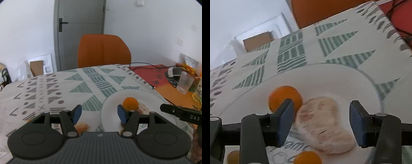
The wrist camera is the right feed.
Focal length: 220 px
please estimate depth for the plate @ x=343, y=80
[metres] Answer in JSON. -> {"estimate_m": 0.239}
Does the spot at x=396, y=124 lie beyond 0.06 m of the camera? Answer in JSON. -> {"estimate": true}
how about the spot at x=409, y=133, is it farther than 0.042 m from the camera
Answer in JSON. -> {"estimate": true}
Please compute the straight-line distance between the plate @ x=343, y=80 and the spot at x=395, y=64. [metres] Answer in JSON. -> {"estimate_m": 0.071}
